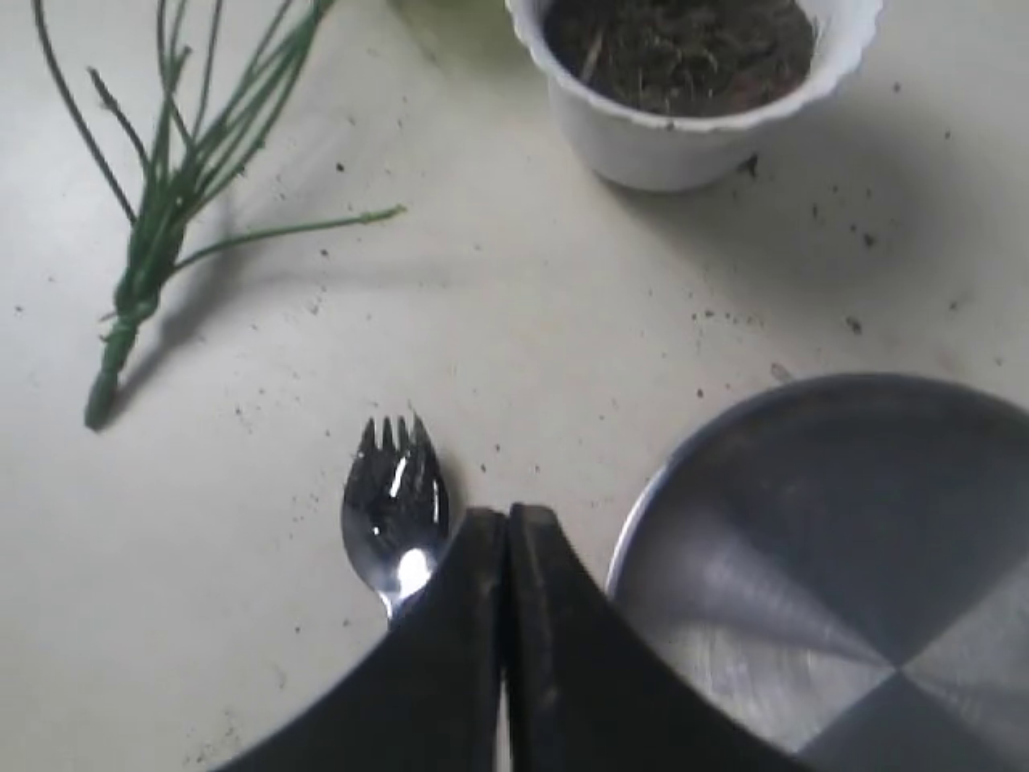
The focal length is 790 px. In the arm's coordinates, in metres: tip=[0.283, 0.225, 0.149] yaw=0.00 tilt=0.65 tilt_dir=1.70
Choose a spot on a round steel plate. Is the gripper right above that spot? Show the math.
Round steel plate: pixel (838, 563)
Going straight down, the gripper lands at: (546, 579)
Gap right in the image ≈ 0.100 m
Gap up in the image ≈ 0.007 m
Image right, in the arm's axes = (cos(yaw), sin(yaw)) = (cos(0.00), sin(0.00)) = (1.000, 0.000)
Image up, in the arm's axes = (-sin(yaw), cos(yaw)) = (0.000, 1.000)
Move = gap right × image right + gap up × image up = 0.100 × (1.000, 0.000) + 0.007 × (0.000, 1.000) = (0.100, 0.007) m
Target = tip + move = (0.283, 0.225) + (0.100, 0.007) = (0.383, 0.232) m
Distance to move = √(0.100² + 0.007²) = 0.100 m
Lined up (within 0.02 m)? 0.100 ≥ 0.02, so no
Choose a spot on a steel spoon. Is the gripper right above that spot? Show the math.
Steel spoon: pixel (397, 517)
Going straight down, the gripper lands at: (546, 579)
Gap right in the image ≈ -0.052 m
Gap up in the image ≈ 0.020 m
Image right, in the arm's axes = (cos(yaw), sin(yaw)) = (cos(0.00), sin(0.00)) = (1.000, 0.000)
Image up, in the arm's axes = (-sin(yaw), cos(yaw)) = (0.000, 1.000)
Move = gap right × image right + gap up × image up = -0.052 × (1.000, 0.000) + 0.020 × (0.000, 1.000) = (-0.052, 0.020) m
Target = tip + move = (0.283, 0.225) + (-0.052, 0.020) = (0.231, 0.245) m
Distance to move = √((-0.052)² + 0.020²) = 0.056 m
Lined up (within 0.02 m)? 0.056 ≥ 0.02, so no
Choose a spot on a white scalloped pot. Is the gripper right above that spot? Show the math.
White scalloped pot: pixel (695, 127)
Going straight down, the gripper lands at: (546, 579)
Gap right in the image ≈ 0.048 m
Gap up in the image ≈ 0.136 m
Image right, in the arm's axes = (cos(yaw), sin(yaw)) = (cos(0.00), sin(0.00)) = (1.000, 0.000)
Image up, in the arm's axes = (-sin(yaw), cos(yaw)) = (0.000, 1.000)
Move = gap right × image right + gap up × image up = 0.048 × (1.000, 0.000) + 0.136 × (0.000, 1.000) = (0.048, 0.136) m
Target = tip + move = (0.283, 0.225) + (0.048, 0.136) = (0.331, 0.361) m
Distance to move = √(0.048² + 0.136²) = 0.144 m
Lined up (within 0.02 m)? 0.144 ≥ 0.02, so no
